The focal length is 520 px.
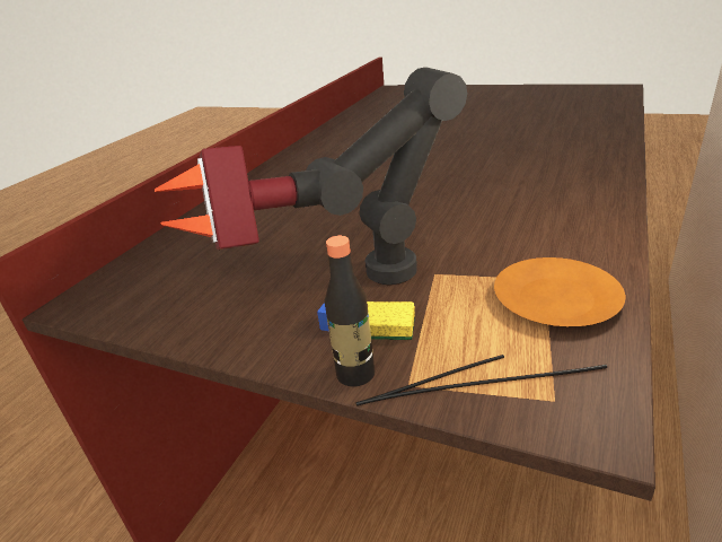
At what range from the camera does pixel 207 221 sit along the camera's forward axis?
0.795 meters

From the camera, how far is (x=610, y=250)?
103.3 cm

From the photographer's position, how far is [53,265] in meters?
1.075

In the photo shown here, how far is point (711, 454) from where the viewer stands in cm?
132.7

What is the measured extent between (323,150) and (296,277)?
79.0 centimetres

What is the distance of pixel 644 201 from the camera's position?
1.197m

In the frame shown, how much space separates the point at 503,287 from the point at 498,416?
29.1 centimetres

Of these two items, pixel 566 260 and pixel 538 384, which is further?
pixel 566 260

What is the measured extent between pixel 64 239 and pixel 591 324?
40.48 inches

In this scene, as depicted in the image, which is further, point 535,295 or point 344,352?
point 535,295

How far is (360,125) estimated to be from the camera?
194.1 cm

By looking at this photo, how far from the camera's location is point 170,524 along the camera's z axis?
4.984 feet

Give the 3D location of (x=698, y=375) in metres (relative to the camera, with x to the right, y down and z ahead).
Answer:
(1.022, 0.316, 1.577)

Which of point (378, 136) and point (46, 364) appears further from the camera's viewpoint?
point (46, 364)

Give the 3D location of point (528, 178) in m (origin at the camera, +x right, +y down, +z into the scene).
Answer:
(0.441, -0.242, 1.371)

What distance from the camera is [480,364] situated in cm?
78.8

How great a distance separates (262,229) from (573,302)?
28.61 inches
